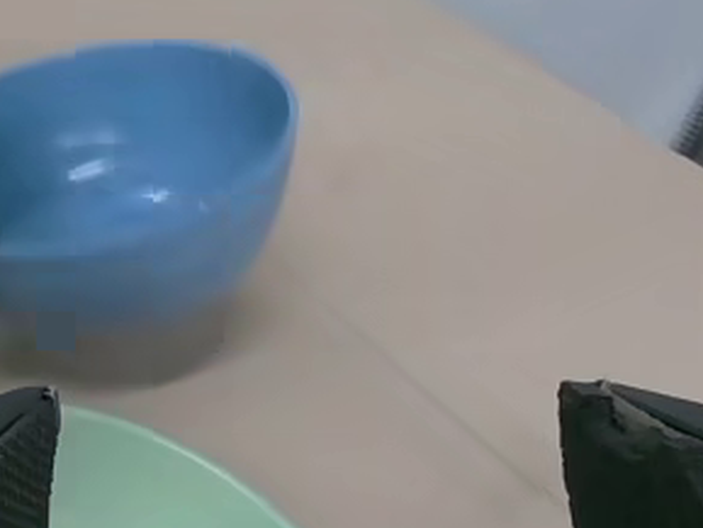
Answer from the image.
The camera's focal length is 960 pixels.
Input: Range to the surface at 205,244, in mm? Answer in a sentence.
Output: The depth of the surface at 205,244 is 286 millimeters.
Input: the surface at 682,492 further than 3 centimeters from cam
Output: yes
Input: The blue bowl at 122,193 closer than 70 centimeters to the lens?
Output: yes
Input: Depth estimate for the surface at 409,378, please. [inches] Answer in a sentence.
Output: The surface at 409,378 lies at roughly 15.1 inches from the camera.
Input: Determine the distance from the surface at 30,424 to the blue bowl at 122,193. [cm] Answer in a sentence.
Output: Going straight from the surface at 30,424 to the blue bowl at 122,193 covers 28.7 centimeters.
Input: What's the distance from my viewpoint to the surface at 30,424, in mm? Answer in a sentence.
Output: The estimated depth of the surface at 30,424 from the camera is 87 millimeters.
